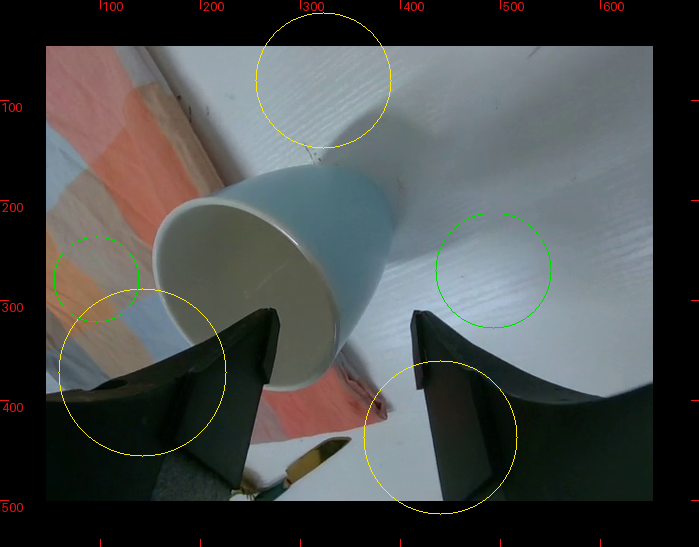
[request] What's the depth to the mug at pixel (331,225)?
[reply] 134 millimeters
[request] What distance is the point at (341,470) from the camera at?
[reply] 338 millimeters
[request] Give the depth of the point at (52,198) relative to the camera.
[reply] 302 millimeters
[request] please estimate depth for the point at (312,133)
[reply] 205 millimeters
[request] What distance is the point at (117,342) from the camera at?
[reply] 372 millimeters
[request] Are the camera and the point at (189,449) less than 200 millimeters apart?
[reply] yes
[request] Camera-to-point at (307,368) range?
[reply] 150 millimeters
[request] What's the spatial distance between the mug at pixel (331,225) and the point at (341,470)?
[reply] 285 millimeters
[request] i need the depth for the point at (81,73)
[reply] 233 millimeters
